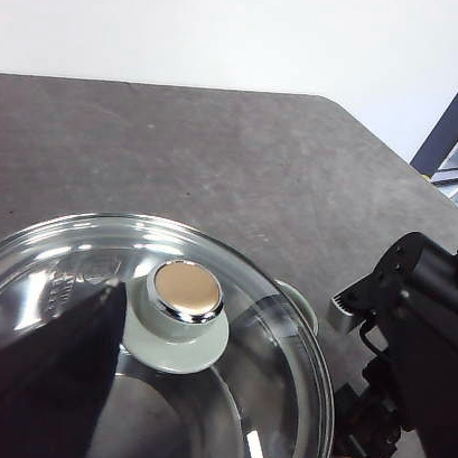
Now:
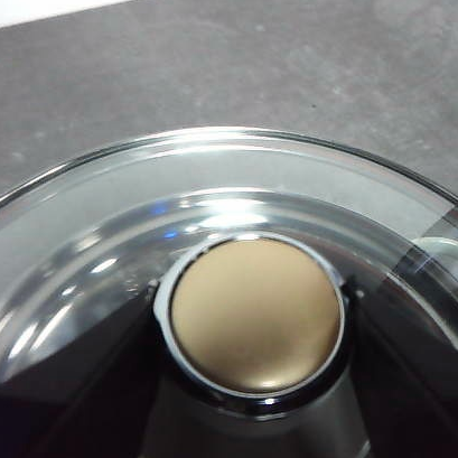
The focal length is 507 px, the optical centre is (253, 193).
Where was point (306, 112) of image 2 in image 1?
[181, 197]
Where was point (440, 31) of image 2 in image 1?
[284, 162]
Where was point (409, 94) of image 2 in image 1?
[258, 200]
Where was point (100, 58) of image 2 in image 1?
[10, 116]
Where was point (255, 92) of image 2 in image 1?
[143, 173]
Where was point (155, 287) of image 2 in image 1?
moved
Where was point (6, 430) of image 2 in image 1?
on the gripper
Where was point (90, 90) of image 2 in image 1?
out of view
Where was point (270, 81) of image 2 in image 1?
[156, 167]
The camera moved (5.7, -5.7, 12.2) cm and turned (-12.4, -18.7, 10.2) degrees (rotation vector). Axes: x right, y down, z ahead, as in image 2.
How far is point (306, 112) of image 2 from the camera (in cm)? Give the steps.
Match in image 1: (181, 197)
Lens distortion: small
Corrected for the turn = (181, 197) rotated by (12.4, 18.7, -10.2) degrees = (340, 83)
Shift in x = 340 - 306 = 34 px
Pixels from centre = 340 - 253 = 87 px
Depth = (focal length * move right - pixels from centre * move ahead) / shift = (507 * 5.7 - 87 * 12.2) / 34 = (2889.9 - 1061.4) / 34 = 1828.5 / 34 = 53.8 cm
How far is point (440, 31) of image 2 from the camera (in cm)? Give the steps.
Match in image 1: (284, 162)
Lens distortion: small
Corrected for the turn = (284, 162) rotated by (12.4, 18.7, -10.2) degrees = (447, 19)
Shift in y = 19 - 31 = -12 px
Pixels from centre = 19 - 193 = -174 px
Depth = (focal length * move down - pixels from centre * move ahead) / shift = (507 * (-5.7) - (-174) * 12.2) / (-12) = (-2889.9 - (-2122.8)) / (-12) = -767.1 / (-12) = 63.9 cm
